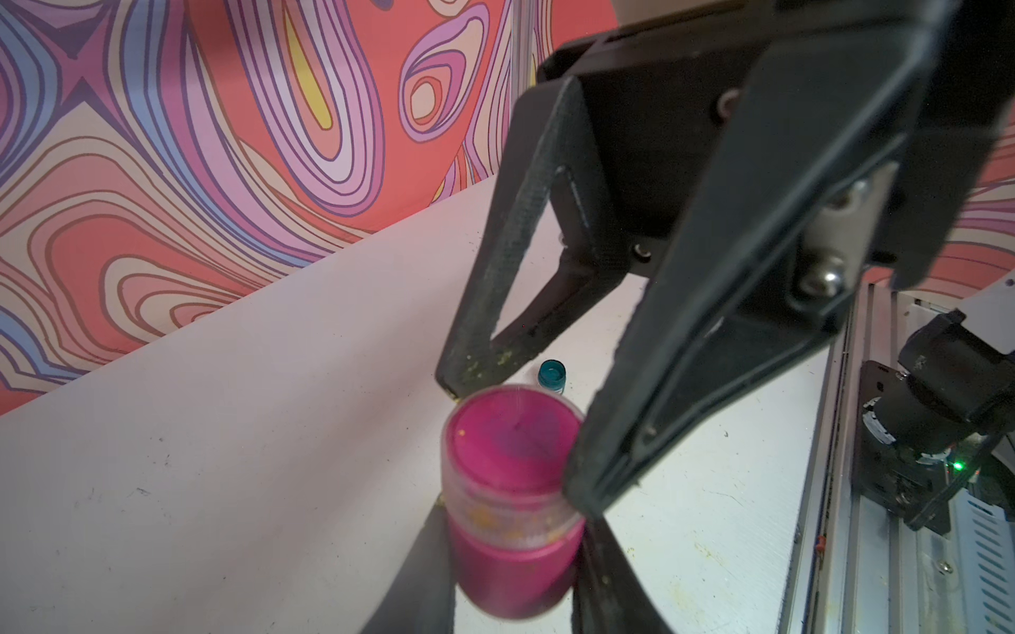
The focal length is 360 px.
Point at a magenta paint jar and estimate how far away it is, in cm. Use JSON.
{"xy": [513, 410], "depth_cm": 8.3}
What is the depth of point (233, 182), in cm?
48.5
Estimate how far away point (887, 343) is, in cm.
49.4
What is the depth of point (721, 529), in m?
0.33
